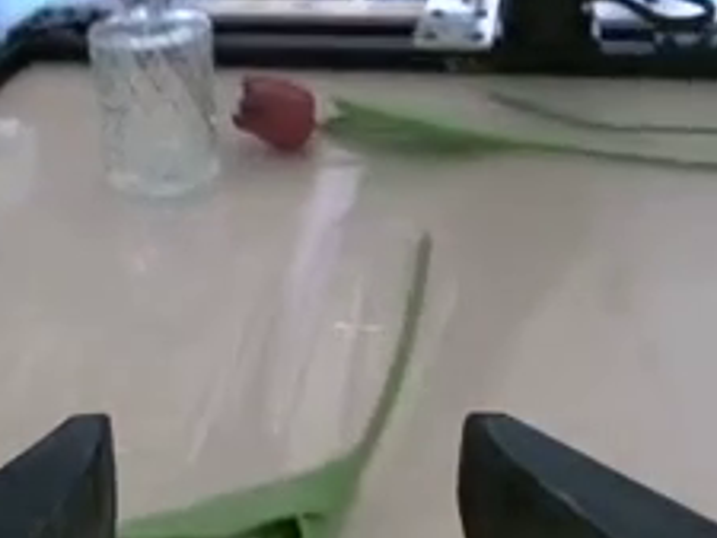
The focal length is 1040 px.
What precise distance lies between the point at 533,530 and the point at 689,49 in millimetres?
640

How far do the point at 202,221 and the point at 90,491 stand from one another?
1.416ft

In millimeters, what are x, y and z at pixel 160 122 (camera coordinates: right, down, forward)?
(-101, -74, 517)

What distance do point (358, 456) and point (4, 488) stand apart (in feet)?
0.92

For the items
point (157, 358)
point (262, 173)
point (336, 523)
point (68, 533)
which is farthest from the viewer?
point (262, 173)

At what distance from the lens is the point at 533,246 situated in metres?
0.49

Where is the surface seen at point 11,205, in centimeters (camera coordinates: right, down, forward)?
(-18.4, -3.4, 52.7)

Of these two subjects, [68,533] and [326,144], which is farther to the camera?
[326,144]

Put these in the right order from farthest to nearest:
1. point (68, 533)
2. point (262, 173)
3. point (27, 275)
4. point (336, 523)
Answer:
point (262, 173)
point (27, 275)
point (336, 523)
point (68, 533)

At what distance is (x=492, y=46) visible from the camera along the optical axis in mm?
691

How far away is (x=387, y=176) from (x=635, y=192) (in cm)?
12.3

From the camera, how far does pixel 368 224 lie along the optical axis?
509mm

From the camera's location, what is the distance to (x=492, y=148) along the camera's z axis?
1.941ft

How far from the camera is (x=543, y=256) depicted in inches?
19.06

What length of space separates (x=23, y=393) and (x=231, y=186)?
0.653 ft

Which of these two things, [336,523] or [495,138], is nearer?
[336,523]

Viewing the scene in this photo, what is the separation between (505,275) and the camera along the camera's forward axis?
469 mm

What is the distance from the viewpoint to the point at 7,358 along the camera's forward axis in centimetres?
40.4

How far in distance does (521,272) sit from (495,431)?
1.216 ft

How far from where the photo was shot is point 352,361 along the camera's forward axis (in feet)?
1.33

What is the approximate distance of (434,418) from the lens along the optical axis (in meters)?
0.38

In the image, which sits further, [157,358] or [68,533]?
[157,358]

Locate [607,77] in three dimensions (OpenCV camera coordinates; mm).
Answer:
(152, -120, 684)
